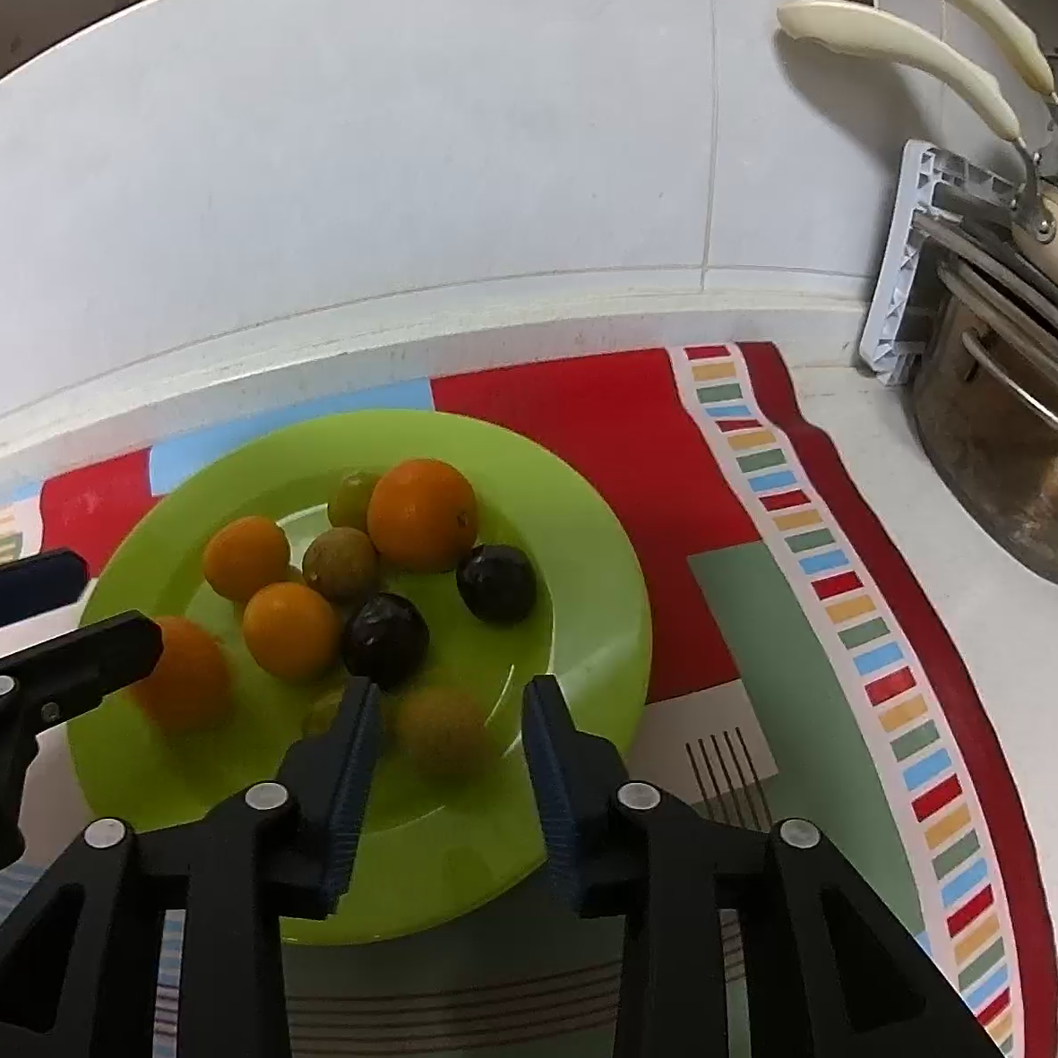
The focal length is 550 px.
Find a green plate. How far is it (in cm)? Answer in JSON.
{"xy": [440, 851], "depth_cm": 13.3}
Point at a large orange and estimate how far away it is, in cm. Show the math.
Location: (425, 503)
Endpoints: (422, 459), (422, 572)
Size in pixels = 572 − 459 = 113 px
Actual size ≈ 3.9 cm
Depth = focal length × actual size ÷ size in pixels = 550 × 3.9 ÷ 113 = 19.0 cm
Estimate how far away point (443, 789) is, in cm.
14.9
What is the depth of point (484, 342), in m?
0.260
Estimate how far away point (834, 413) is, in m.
0.254
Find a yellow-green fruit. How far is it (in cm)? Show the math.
Location: (440, 721)
Endpoints: (398, 740), (485, 723)
Size in pixels = √((485 − 398)² + (740 − 723)²) = 89 px
Actual size ≈ 2.5 cm
Depth = focal length × actual size ÷ size in pixels = 550 × 2.5 ÷ 89 = 15.4 cm
